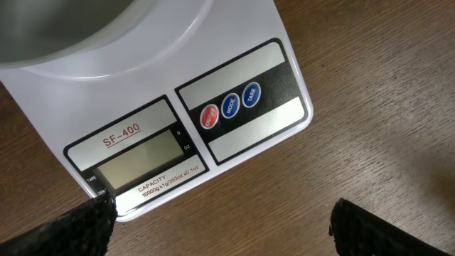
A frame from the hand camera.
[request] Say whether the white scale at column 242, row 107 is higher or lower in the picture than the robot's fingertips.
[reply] higher
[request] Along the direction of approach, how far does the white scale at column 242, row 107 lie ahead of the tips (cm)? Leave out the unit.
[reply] 6.3
